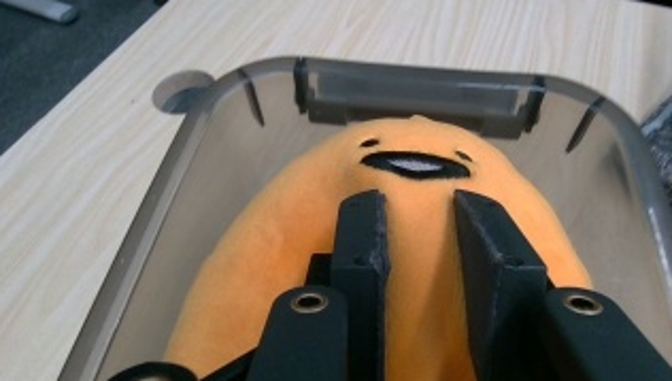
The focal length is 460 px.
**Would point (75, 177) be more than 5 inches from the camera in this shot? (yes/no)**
Yes

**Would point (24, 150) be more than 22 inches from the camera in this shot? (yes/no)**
No

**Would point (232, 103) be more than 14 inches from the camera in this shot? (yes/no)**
No

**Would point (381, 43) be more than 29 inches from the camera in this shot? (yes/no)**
No

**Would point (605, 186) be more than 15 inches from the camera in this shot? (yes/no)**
No

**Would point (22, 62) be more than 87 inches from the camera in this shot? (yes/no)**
No

